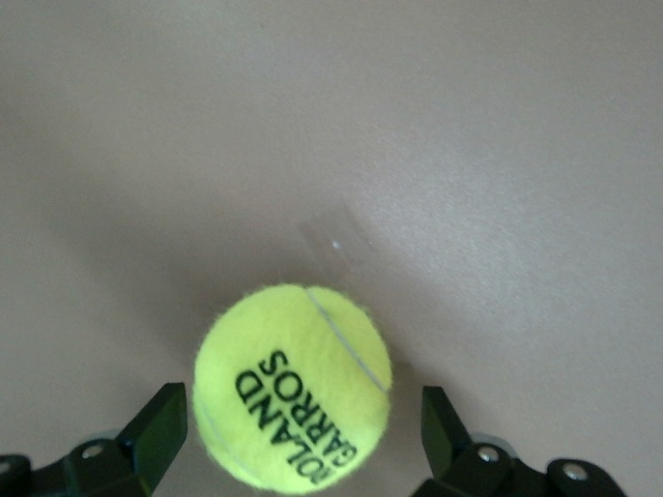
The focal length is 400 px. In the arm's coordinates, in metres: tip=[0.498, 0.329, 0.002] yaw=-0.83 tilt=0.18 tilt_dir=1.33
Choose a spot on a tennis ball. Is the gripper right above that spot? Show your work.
Tennis ball: at (293, 378)
Spot straight below the gripper: (307, 395)
Offset right in the image ≈ 0.004 m
Offset up in the image ≈ 0.022 m
Image right, in the arm's axes = (cos(yaw), sin(yaw)) = (cos(-0.83), sin(-0.83)) = (0.675, -0.738)
Image up, in the arm's axes = (-sin(yaw), cos(yaw)) = (0.738, 0.675)
Move = offset right * image right + offset up * image up = 0.004 * (0.675, -0.738) + 0.022 * (0.738, 0.675) = (0.019, 0.012) m
New position = tip + move = (0.498, 0.329) + (0.019, 0.012) = (0.517, 0.341) m
Length of the move = sqrt(0.019^2 + 0.012^2) = 0.022 m
Lined up (within 0.02 m)? 0.022 >= 0.02, so no
